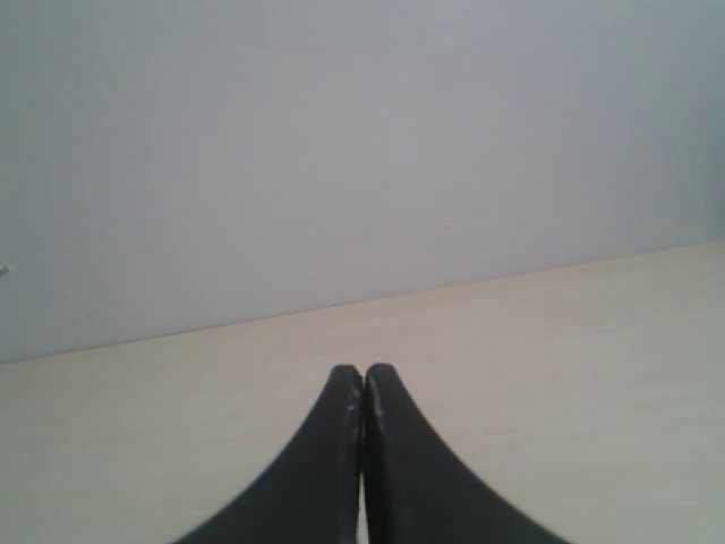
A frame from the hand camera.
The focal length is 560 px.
- distance camera to the spot at pixel column 492, row 98: 0.589 meters
- the spot at pixel column 492, row 98 ↔ the spot at pixel column 660, row 58 distance: 0.172 meters
- depth of the spot at pixel column 69, row 189: 0.629 meters
- depth at the spot at pixel column 660, row 58: 0.575 meters
